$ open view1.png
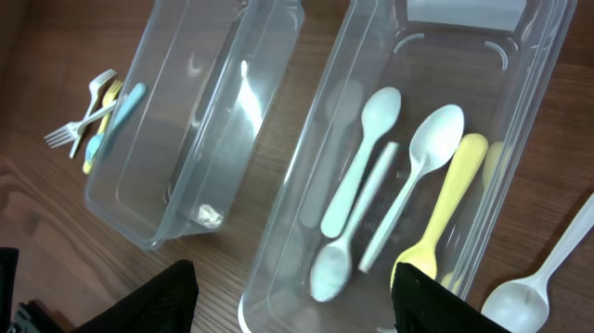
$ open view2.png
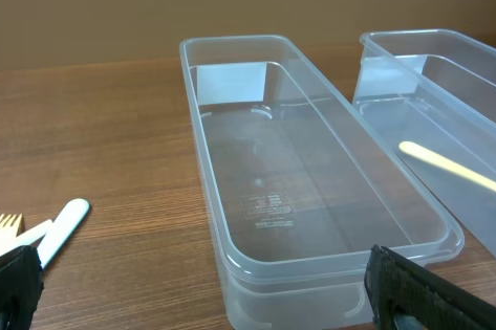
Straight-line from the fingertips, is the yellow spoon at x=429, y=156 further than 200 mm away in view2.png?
yep
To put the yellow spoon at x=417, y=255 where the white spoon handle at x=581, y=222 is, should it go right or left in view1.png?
right
